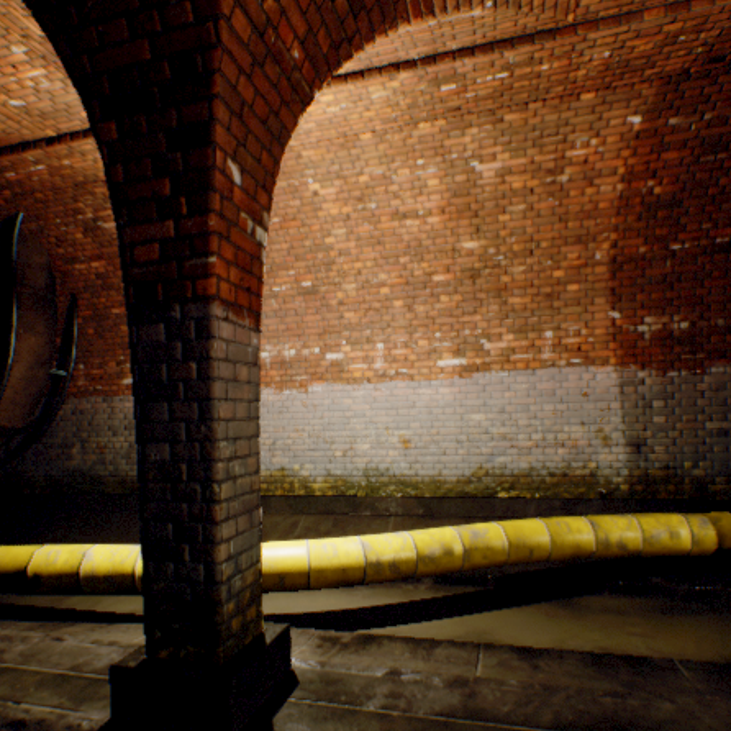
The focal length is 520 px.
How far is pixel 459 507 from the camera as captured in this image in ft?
22.2

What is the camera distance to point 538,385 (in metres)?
6.77

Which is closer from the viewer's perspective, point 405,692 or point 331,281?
point 405,692

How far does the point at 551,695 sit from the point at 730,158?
5.77m

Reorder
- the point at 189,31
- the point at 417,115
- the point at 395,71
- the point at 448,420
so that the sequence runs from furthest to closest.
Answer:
the point at 448,420
the point at 417,115
the point at 395,71
the point at 189,31

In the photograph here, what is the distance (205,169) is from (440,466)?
540cm

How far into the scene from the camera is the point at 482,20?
4187 millimetres

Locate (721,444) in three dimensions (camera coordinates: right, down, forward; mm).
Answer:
(4189, 967, 6212)

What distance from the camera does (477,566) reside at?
4.79m

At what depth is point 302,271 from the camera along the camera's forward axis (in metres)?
7.32

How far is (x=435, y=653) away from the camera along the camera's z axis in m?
3.52

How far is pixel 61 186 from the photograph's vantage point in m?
6.52

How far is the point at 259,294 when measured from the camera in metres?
2.80

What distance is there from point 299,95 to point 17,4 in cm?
243

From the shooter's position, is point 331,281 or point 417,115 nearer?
point 417,115

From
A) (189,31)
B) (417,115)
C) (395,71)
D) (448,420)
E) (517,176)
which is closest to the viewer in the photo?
(189,31)

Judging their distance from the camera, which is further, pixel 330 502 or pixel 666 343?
pixel 330 502

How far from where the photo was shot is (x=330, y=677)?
2.55 meters

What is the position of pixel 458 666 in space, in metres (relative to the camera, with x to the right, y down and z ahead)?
(0.60, 1.97, 3.27)

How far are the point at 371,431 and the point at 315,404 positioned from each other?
35.9 inches

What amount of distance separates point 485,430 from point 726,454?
2.76m

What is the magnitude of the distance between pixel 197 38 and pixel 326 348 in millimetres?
5295

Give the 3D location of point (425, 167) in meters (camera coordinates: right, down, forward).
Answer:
(0.67, -2.20, 6.18)
